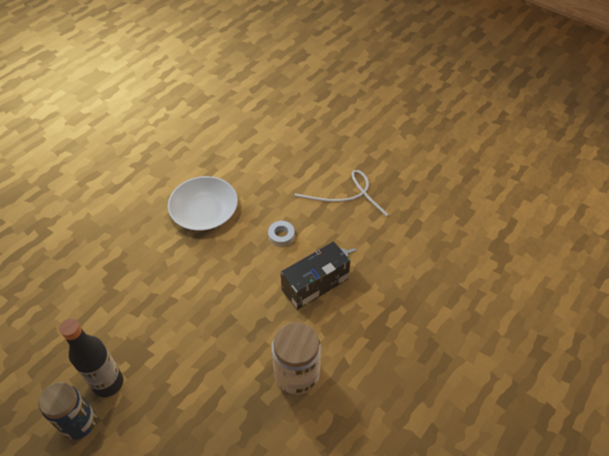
Find the depth of the bowl at (202, 203).
138.4 centimetres
Distance from the jar at (296, 358) to the bowl at (202, 203)?
52.2 centimetres
Determine whether the spot at (65, 61) is located at a distance greater than 70 centimetres from the camera.
yes
